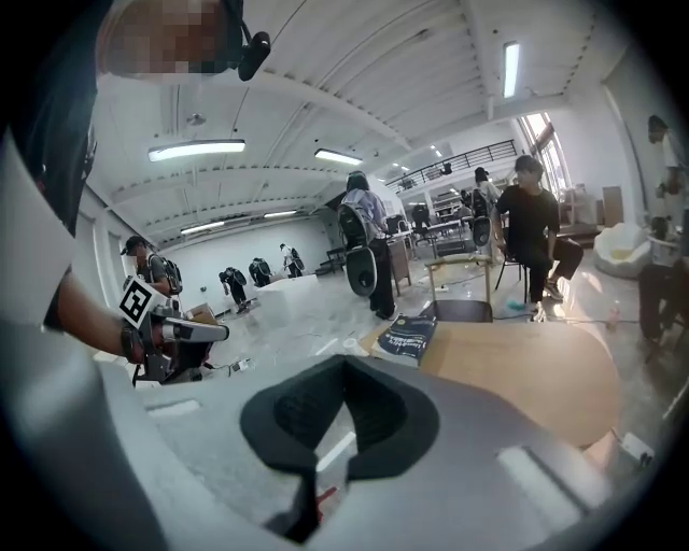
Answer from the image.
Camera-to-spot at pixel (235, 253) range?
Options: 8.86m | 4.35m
4.35m
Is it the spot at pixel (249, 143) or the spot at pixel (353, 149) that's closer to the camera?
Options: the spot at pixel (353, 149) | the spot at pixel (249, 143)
the spot at pixel (249, 143)
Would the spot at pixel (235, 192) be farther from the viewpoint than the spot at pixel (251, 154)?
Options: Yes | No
Yes
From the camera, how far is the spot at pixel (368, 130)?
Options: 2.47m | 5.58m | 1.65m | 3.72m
2.47m
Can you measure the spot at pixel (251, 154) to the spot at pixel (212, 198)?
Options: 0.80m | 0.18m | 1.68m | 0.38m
1.68m
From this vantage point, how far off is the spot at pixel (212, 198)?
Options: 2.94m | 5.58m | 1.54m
2.94m
